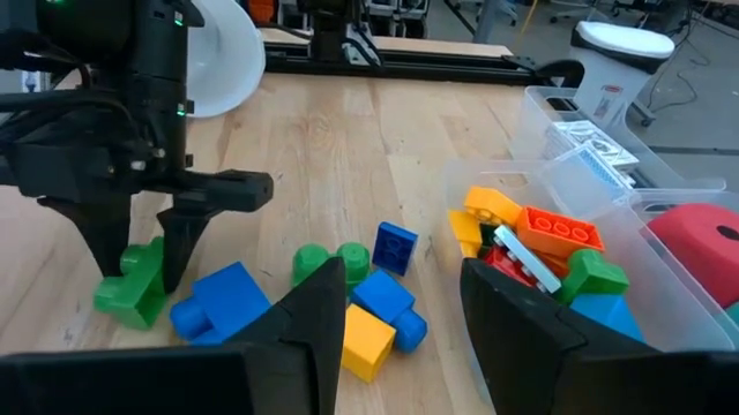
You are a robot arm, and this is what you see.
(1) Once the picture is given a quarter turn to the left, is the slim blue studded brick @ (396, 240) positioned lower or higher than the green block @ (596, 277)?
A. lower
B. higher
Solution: A.
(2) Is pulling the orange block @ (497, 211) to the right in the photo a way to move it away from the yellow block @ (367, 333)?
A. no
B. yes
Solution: B.
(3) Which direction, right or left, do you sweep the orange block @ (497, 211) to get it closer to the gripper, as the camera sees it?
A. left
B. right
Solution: A.
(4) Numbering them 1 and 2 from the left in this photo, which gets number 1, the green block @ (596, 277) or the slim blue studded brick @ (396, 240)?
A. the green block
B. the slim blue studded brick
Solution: B.
